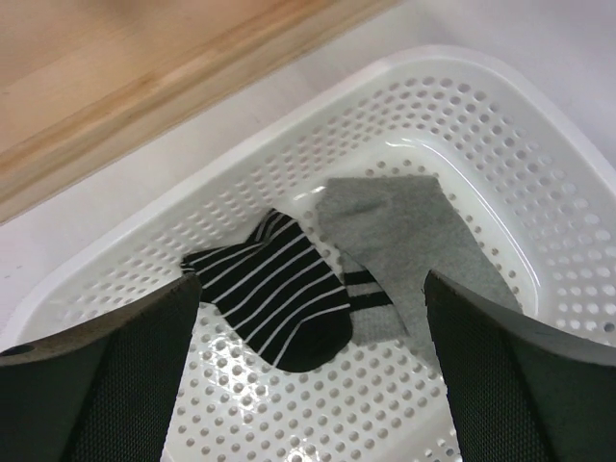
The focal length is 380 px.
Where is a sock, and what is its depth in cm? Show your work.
Position in the image: (270, 284)
Opposite edges: (237, 244), (323, 363)
Span in the image = sqrt((323 - 237)^2 + (363 - 244)^2) = 147 px
True span ≈ 10.2 cm
Distance from the camera = focal length * true span / span in the image = 380 * 10.2 / 147 = 26.4 cm
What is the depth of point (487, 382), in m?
0.097
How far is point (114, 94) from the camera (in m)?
0.253
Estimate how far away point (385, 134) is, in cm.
29.2
